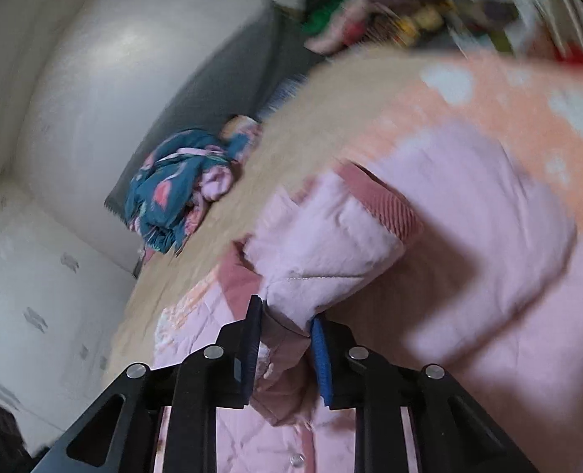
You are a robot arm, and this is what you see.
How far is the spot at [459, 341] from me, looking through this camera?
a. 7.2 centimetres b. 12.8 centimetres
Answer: b. 12.8 centimetres
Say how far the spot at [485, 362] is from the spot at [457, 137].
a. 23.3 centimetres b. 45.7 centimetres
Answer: a. 23.3 centimetres
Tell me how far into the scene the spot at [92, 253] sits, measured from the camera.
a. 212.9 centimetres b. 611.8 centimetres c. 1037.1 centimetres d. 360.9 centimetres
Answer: a. 212.9 centimetres
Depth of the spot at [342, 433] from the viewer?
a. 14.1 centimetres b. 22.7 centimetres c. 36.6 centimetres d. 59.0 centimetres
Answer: a. 14.1 centimetres
